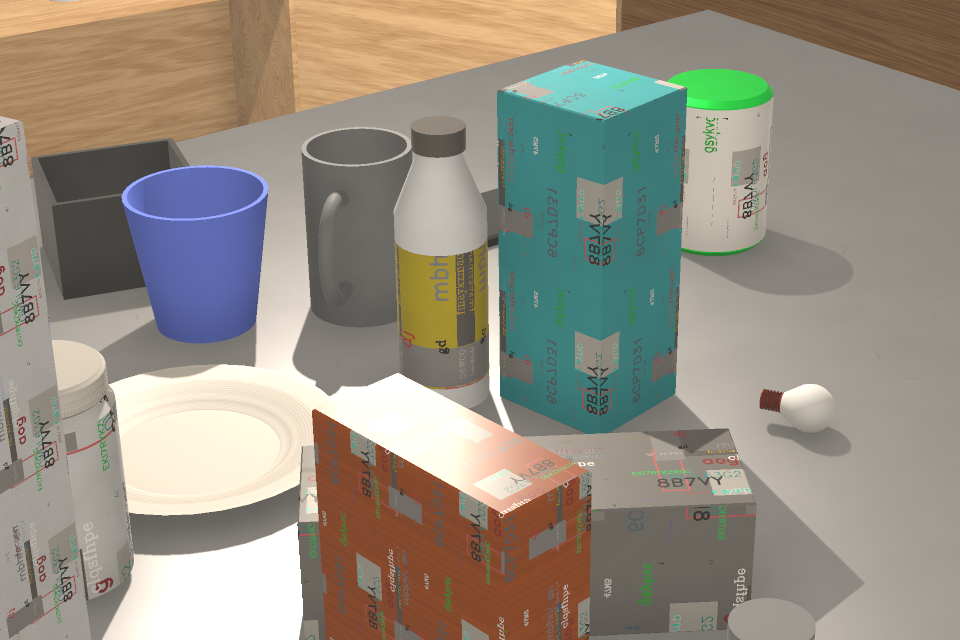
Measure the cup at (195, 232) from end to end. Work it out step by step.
True size ≈ 11.5 cm
Edge pixels: (195, 166), (195, 342)
Size in the image = 342 - 166 = 176 px
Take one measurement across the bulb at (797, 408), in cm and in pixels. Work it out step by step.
True size ≈ 4.2 cm
Edge pixels: (760, 408), (834, 408)
Size in the image = 834 - 760 = 74 px
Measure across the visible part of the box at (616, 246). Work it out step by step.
True size ≈ 10.0 cm
Edge pixels: (499, 246), (680, 246)
Size in the image = 680 - 499 = 181 px
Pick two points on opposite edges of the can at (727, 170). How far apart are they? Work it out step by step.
True size ≈ 12.4 cm
Edge pixels: (719, 69), (734, 253)
Size in the image = √((734 - 719)² + (253 - 69)²) = 185 px
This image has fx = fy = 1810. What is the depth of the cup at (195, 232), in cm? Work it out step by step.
Depth = focal length × true size / size in the image = 1810 × 11.5 / 176 = 118.3 cm
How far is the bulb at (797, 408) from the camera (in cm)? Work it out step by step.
Depth = focal length × true size / size in the image = 1810 × 4.2 / 74 = 102.7 cm
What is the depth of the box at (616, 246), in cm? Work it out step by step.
Depth = focal length × true size / size in the image = 1810 × 10.0 / 181 = 100.0 cm
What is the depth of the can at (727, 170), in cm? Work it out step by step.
Depth = focal length × true size / size in the image = 1810 × 12.4 / 185 = 121.3 cm
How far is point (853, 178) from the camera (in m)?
1.343
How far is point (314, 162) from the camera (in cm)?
109.4
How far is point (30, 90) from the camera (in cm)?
204.5
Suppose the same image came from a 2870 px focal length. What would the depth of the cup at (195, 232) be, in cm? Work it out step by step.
Depth = focal length × true size / size in the image = 2870 × 11.5 / 176 = 187.5 cm
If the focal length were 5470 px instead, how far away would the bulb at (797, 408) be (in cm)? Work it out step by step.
Depth = focal length × true size / size in the image = 5470 × 4.2 / 74 = 310.5 cm
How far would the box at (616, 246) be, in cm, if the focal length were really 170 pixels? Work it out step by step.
Depth = focal length × true size / size in the image = 170 × 10.0 / 181 = 9.4 cm
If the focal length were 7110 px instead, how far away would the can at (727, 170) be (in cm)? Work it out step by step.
Depth = focal length × true size / size in the image = 7110 × 12.4 / 185 = 476.6 cm
